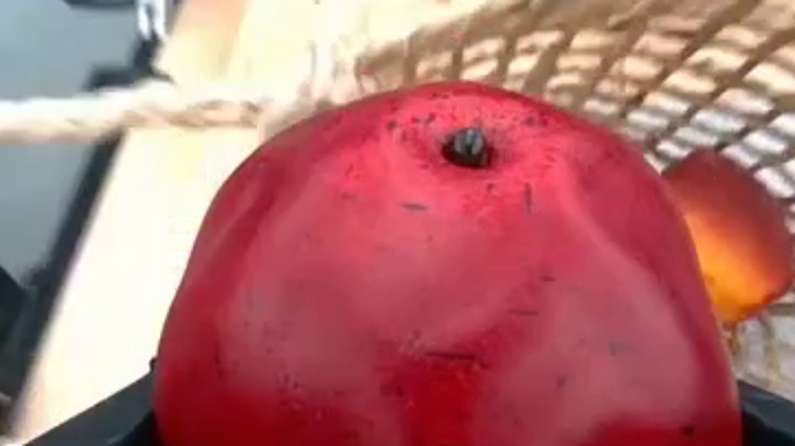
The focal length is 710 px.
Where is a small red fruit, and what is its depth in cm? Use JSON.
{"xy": [446, 403], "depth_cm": 6.8}
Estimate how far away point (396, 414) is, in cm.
6.8
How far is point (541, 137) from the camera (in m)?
0.079
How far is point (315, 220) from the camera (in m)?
0.074
